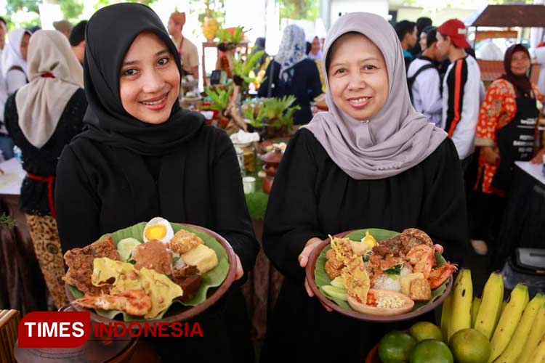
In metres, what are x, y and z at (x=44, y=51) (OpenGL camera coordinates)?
(-1.25, 0.72, -2.28)

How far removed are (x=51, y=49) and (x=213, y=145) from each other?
145 centimetres

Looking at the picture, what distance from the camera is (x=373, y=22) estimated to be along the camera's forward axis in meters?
1.44

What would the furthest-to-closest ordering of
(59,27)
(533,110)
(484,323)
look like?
(59,27) > (533,110) > (484,323)

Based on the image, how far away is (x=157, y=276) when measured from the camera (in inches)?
37.6

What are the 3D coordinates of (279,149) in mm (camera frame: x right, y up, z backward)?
(42, 192, -2510)

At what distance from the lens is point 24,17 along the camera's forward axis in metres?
11.6

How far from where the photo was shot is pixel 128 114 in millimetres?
1352

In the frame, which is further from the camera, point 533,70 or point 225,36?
point 533,70

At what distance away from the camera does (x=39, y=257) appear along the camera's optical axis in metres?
2.37

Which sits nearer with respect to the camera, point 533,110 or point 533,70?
point 533,110

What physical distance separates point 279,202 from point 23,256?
1893mm

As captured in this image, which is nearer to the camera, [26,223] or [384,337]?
[384,337]

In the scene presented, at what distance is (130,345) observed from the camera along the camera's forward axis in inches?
37.4

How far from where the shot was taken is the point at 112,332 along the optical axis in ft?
3.06

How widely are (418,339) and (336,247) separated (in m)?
0.32

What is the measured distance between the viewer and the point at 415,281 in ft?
3.62

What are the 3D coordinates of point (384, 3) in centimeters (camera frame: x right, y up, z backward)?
(410, 653, -1520)

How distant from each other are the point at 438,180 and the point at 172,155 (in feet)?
3.09

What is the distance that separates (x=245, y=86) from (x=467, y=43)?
2128 mm

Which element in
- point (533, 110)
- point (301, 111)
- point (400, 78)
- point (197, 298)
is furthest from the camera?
point (301, 111)

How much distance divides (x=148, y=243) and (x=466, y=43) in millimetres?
3775

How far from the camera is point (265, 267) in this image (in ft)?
7.82
